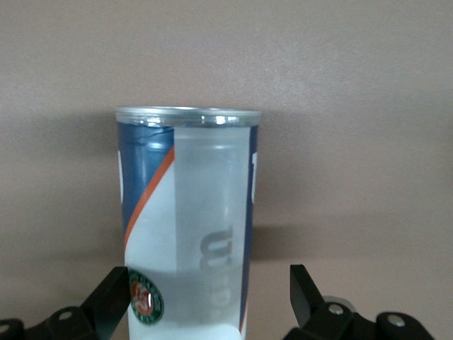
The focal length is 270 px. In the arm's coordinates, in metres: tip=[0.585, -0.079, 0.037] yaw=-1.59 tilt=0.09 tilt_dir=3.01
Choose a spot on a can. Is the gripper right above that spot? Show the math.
Can: pixel (187, 212)
Where the gripper would land: (210, 270)
Offset right in the image ≈ -0.007 m
Offset up in the image ≈ 0.048 m
Image right, in the arm's axes = (cos(yaw), sin(yaw)) = (cos(-1.59), sin(-1.59)) = (-0.019, -1.000)
Image up, in the arm's axes = (-sin(yaw), cos(yaw)) = (1.000, -0.019)
Move = offset right × image right + offset up × image up = -0.007 × (-0.019, -1.000) + 0.048 × (1.000, -0.019) = (0.048, 0.006) m
Goal = tip + move = (0.585, -0.079) + (0.048, 0.006) = (0.633, -0.073) m
Distance to move = √(0.048² + 0.006²) = 0.048 m
Lined up (within 0.02 m)? 0.048 ≥ 0.02, so no
